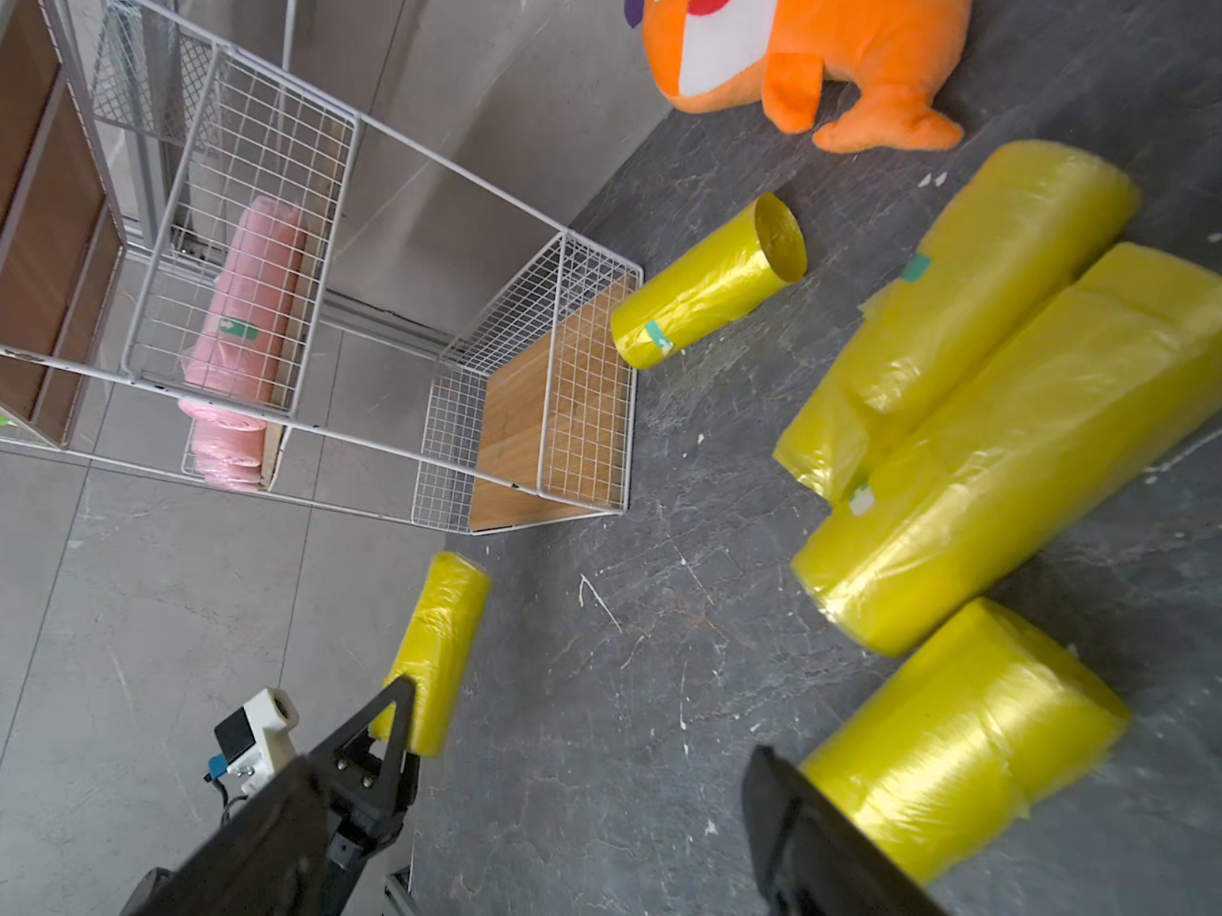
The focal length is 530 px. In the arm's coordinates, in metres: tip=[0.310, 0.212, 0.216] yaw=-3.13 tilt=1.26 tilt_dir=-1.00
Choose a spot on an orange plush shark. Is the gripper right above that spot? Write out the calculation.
Orange plush shark: at (729, 51)
Spot straight below the gripper: (985, 779)
Offset right in the picture ≈ 0.001 m
Offset up in the picture ≈ 0.346 m
Picture right, in the arm's axes = (cos(yaw), sin(yaw)) = (cos(-3.13), sin(-3.13)) = (-1.000, -0.012)
Picture up, in the arm's axes = (-sin(yaw), cos(yaw)) = (0.012, -1.000)
Move = offset right × picture right + offset up × picture up = 0.001 × (-1.000, -0.012) + 0.346 × (0.012, -1.000) = (0.003, -0.346) m
Goal = tip + move = (0.310, 0.212) + (0.003, -0.346) = (0.313, -0.134) m
Length of the move = √(0.003² + (-0.346)²) = 0.346 m
Lined up (within 0.02 m)? 0.346 ≥ 0.02, so no
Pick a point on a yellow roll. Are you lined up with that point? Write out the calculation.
Yellow roll: at (745, 262)
Spot straight below the gripper: (985, 779)
Offset right in the picture ≈ -0.035 m
Offset up in the picture ≈ 0.240 m
Picture right, in the arm's axes = (cos(yaw), sin(yaw)) = (cos(-3.13), sin(-3.13)) = (-1.000, -0.012)
Picture up, in the arm's axes = (-sin(yaw), cos(yaw)) = (0.012, -1.000)
Move = offset right × picture right + offset up × picture up = -0.035 × (-1.000, -0.012) + 0.240 × (0.012, -1.000) = (0.038, -0.240) m
Goal = tip + move = (0.310, 0.212) + (0.038, -0.240) = (0.348, -0.028) m
Length of the move = √(0.038² + (-0.240)²) = 0.243 m
Lined up (within 0.02 m)? 0.243 ≥ 0.02, so no
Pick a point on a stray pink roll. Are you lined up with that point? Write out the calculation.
Stray pink roll: at (222, 444)
Spot straight below the gripper: (985, 779)
Offset right in the picture ≈ -0.334 m
Offset up in the picture ≈ 0.205 m
Picture right, in the arm's axes = (cos(yaw), sin(yaw)) = (cos(-3.13), sin(-3.13)) = (-1.000, -0.012)
Picture up, in the arm's axes = (-sin(yaw), cos(yaw)) = (0.012, -1.000)
Move = offset right × picture right + offset up × picture up = -0.334 × (-1.000, -0.012) + 0.205 × (0.012, -1.000) = (0.336, -0.201) m
Goal = tip + move = (0.310, 0.212) + (0.336, -0.201) = (0.646, 0.011) m
Length of the move = √(0.336² + (-0.201)²) = 0.392 m
Lined up (within 0.02 m)? 0.392 ≥ 0.02, so no
